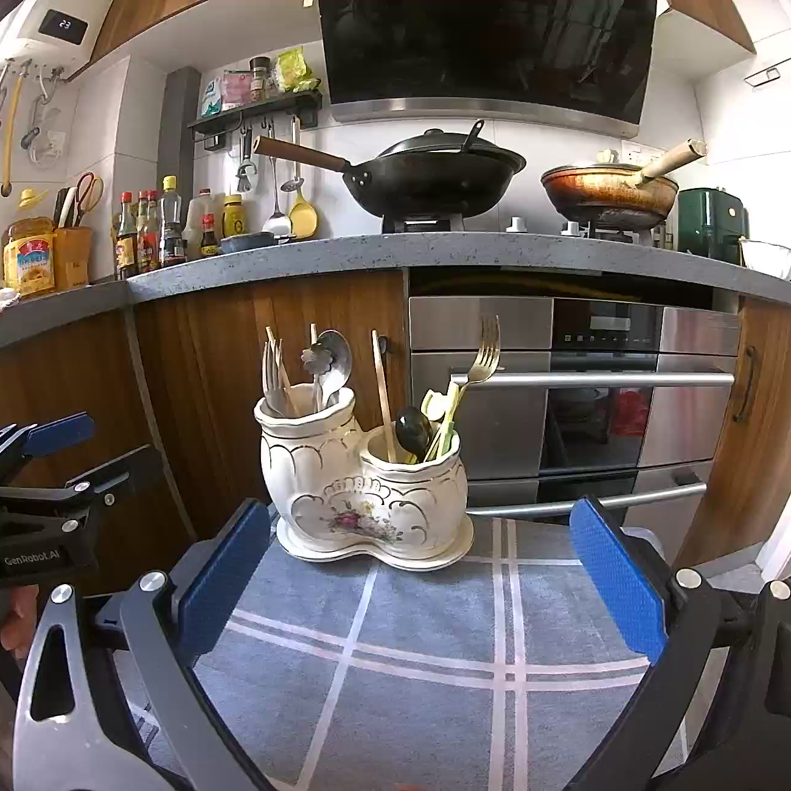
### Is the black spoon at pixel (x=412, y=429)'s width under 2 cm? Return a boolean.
false

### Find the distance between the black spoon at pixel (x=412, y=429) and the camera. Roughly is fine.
about 31 cm

